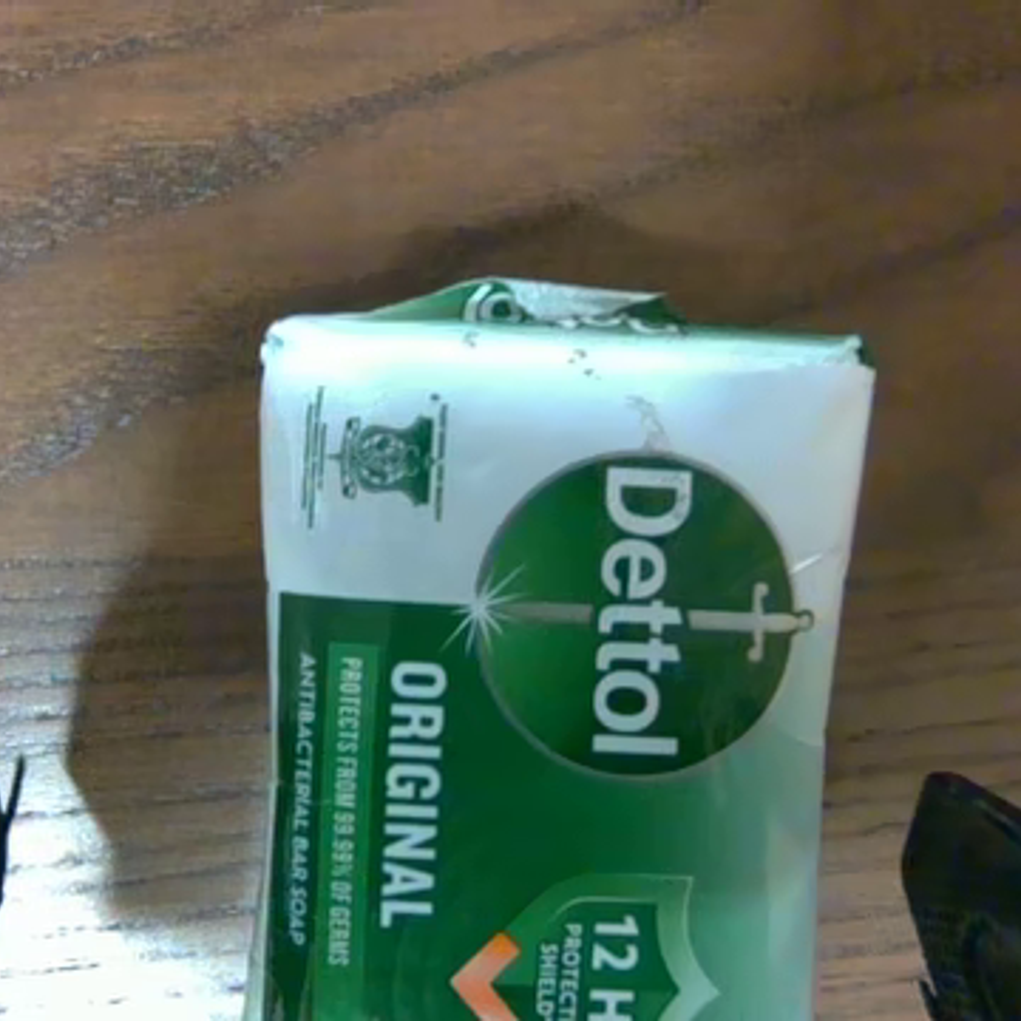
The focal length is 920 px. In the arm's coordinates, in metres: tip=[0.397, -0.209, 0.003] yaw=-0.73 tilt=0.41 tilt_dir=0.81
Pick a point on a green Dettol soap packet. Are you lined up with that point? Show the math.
Green Dettol soap packet: pixel (562, 653)
Where the gripper would land: (449, 844)
Gap right in the picture: about 0.009 m
Gap up in the picture: about 0.023 m
Picture right, in the arm's axes = (cos(yaw), sin(yaw)) = (cos(-0.73), sin(-0.73)) = (0.745, -0.667)
Picture up, in the arm's axes = (-sin(yaw), cos(yaw)) = (0.667, 0.745)
Move = gap right * picture right + gap up * picture up = 0.009 * (0.745, -0.667) + 0.023 * (0.667, 0.745) = (0.022, 0.011) m
Target = tip + move = (0.397, -0.209) + (0.022, 0.011) = (0.419, -0.198) m
Distance to move = sqrt(0.022^2 + 0.011^2) = 0.025 m
Lined up (within 0.02 m)? 0.025 >= 0.02, so no
